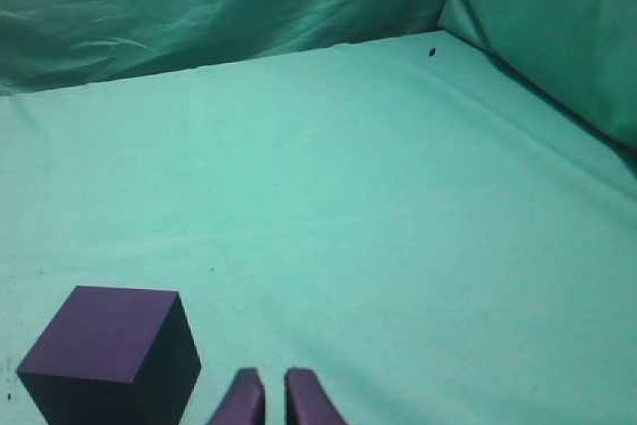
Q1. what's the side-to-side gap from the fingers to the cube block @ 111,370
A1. left: 6.2 cm

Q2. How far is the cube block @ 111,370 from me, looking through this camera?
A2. 22.7 cm

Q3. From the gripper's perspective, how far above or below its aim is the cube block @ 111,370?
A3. down: 6.7 cm

